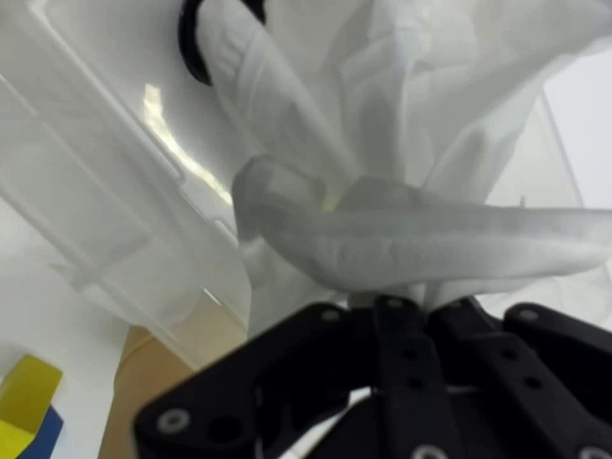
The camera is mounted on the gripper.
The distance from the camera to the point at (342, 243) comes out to 12 cm.
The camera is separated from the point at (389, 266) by 12 cm.
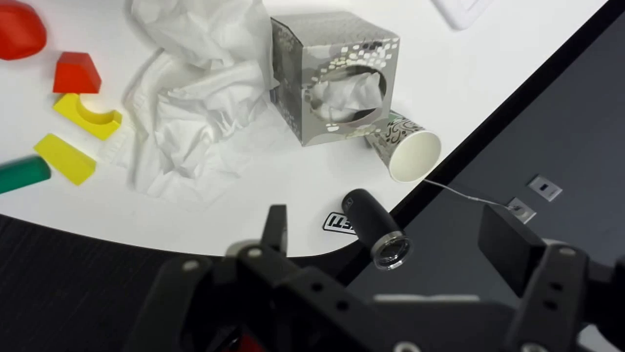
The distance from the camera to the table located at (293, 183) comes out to 61 cm.
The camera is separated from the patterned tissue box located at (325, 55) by 34 cm.
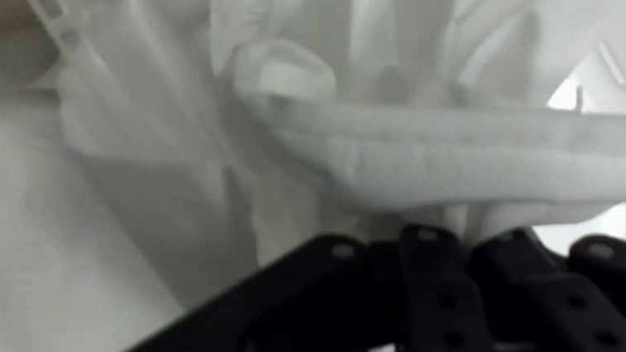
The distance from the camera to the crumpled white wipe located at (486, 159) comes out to 12 cm.
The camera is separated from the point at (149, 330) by 26 cm.
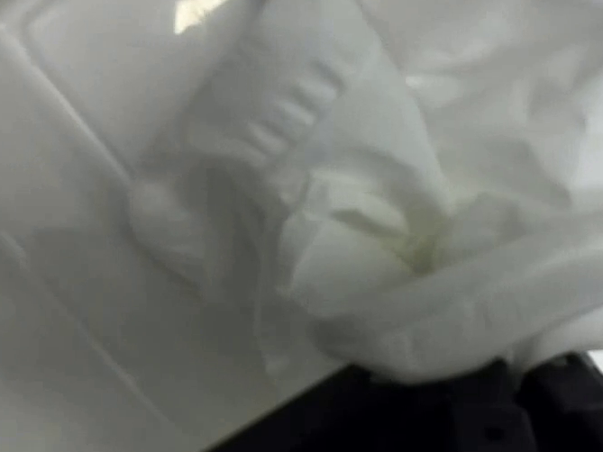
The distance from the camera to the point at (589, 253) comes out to 12 cm.
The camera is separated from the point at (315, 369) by 15 cm.
